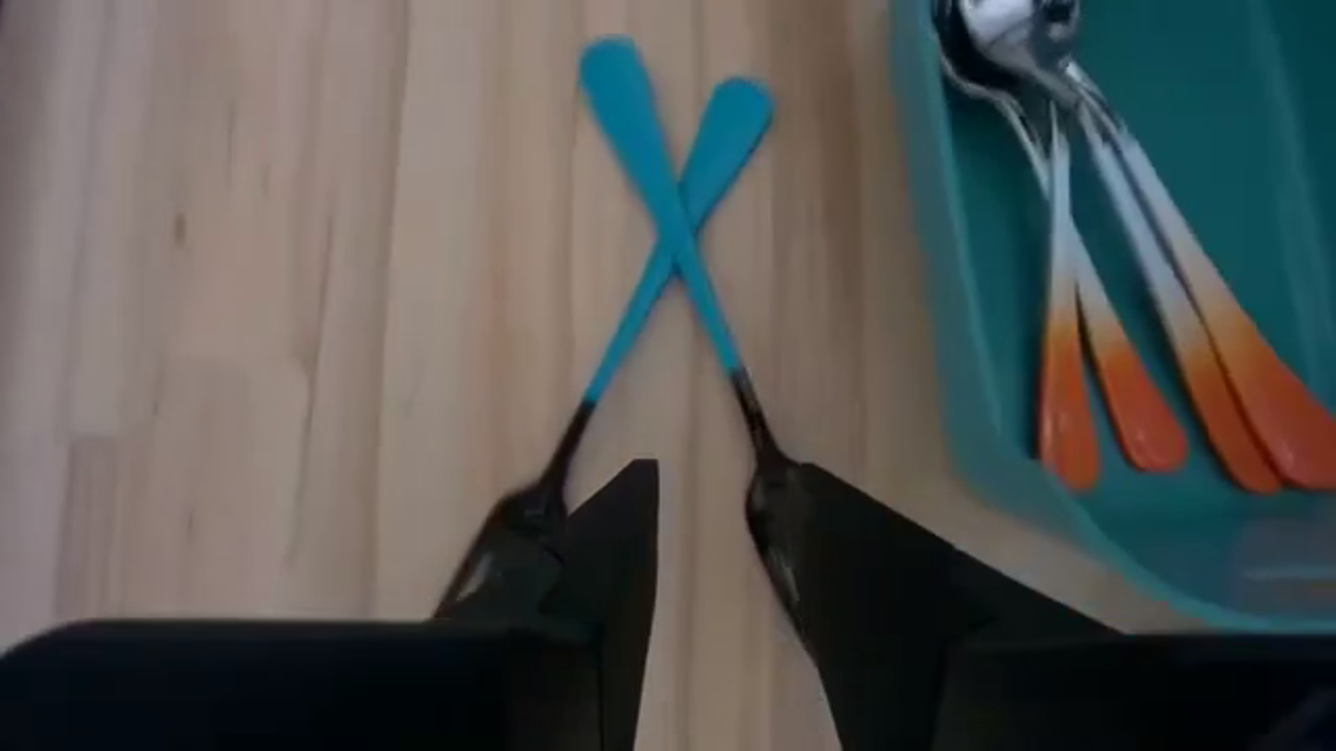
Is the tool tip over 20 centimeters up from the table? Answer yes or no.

no

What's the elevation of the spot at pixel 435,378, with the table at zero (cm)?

0.0 centimeters

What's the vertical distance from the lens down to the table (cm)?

20.0 centimeters

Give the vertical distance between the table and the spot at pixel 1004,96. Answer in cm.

2.0 centimeters

